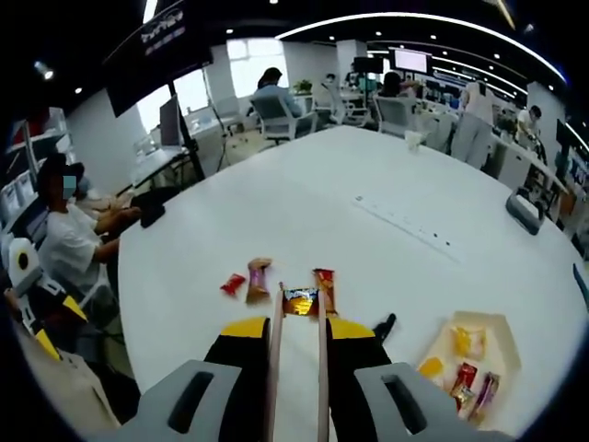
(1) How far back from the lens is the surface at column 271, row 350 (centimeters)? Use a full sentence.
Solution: The camera's distance to the surface at column 271, row 350 comes out to 7.7 centimeters.
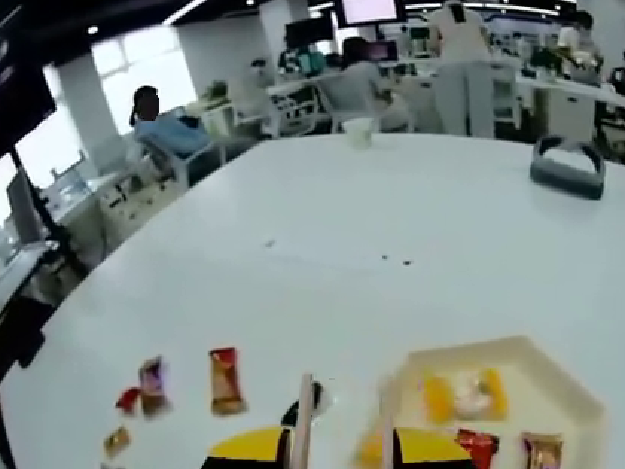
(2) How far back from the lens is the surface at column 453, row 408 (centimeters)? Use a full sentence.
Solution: The camera's distance to the surface at column 453, row 408 comes out to 21.0 centimeters.
